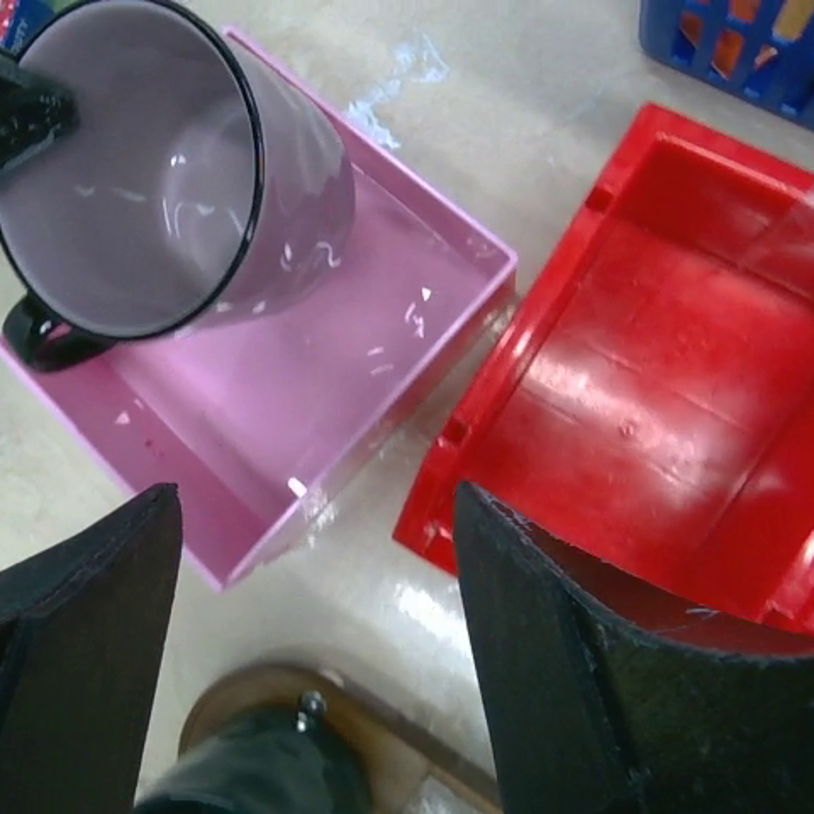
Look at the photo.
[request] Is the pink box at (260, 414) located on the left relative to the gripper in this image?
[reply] yes
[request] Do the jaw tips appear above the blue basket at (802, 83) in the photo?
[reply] no
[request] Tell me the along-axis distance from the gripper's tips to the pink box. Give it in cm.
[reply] 13.0 centimeters
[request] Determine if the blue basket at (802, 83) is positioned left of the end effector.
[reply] no
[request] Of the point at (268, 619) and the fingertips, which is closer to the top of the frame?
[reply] the fingertips
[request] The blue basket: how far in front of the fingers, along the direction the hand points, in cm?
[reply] 16.2 centimeters
